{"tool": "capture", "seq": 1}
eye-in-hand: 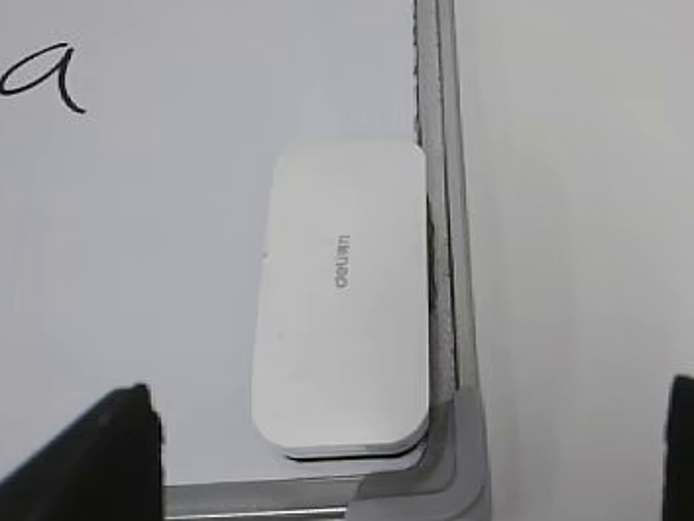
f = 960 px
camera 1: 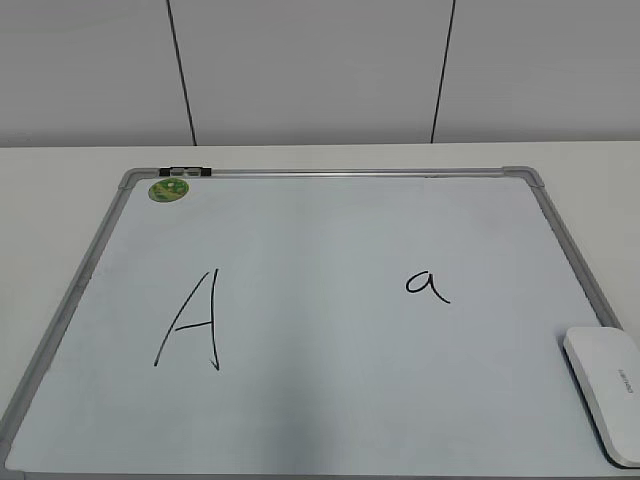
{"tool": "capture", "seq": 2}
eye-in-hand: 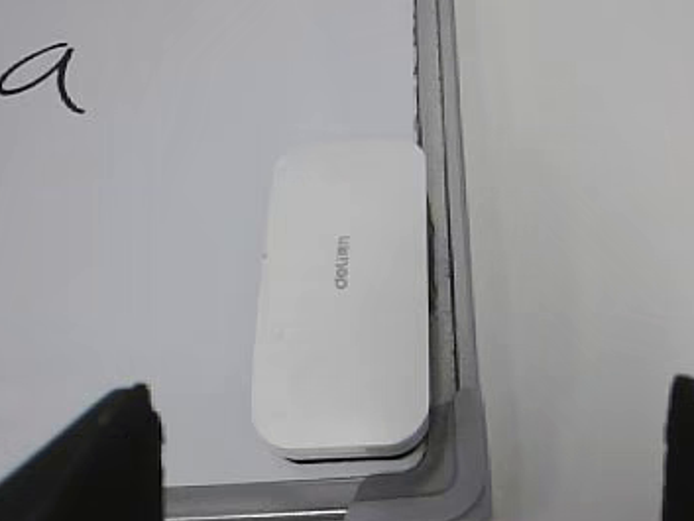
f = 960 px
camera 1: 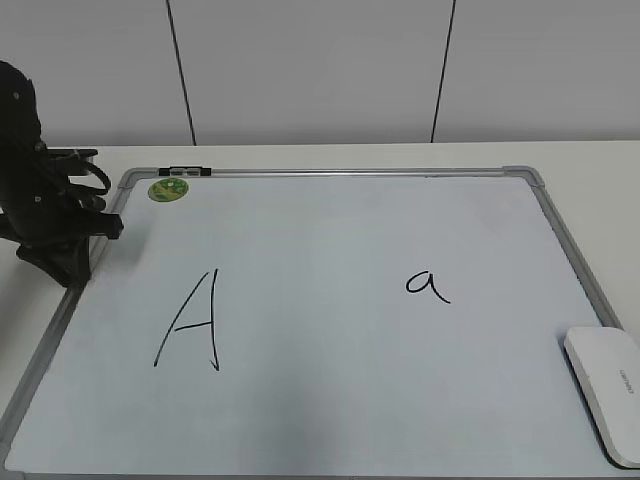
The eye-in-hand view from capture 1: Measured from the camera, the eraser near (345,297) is 0.352m away.
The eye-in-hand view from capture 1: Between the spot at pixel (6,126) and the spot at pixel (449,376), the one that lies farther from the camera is the spot at pixel (6,126).
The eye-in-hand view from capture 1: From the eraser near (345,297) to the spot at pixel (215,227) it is 0.082m.
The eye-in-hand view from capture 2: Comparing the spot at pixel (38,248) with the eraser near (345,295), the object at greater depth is the spot at pixel (38,248).
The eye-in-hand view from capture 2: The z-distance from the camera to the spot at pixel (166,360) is 0.372m.
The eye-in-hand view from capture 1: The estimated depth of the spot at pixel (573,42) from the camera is 0.448m.
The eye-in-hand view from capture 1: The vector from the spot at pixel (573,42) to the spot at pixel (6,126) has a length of 0.265m.
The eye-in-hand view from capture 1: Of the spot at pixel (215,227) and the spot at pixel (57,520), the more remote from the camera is the spot at pixel (215,227).
